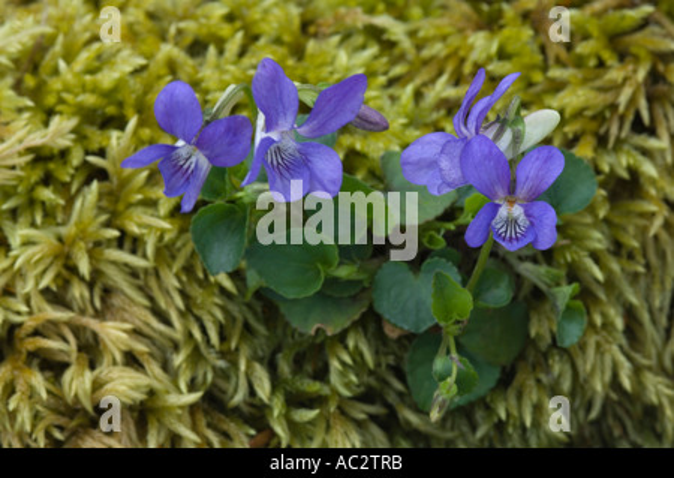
How much further away from here is the heart-shaped leaf seen at <292, 265> than the purple flower cluster seen at <268, 137> (mm)? Number only.
Answer:
31
Is it the point at <664, 95> or the green stem seen at <480, 264> that's farther from the camera?
Answer:
point at <664, 95>
Can you measure the purple flower cluster seen at <268, 137> to the green stem seen at <480, 264> (mm)? Number only.
Answer:
48
Give the depth of the green leaf seen at <322, 312> relative to the camera. Give it in mm. Number only.
Answer:
226
Camera-to-point at <172, 273> range (mm)? Number only.
Answer:
229
Judging from the image, how far is the green leaf seen at <322, 312> from the heart-shaped leaf seen at <292, 265> (mm)? Number only.
Answer:
14
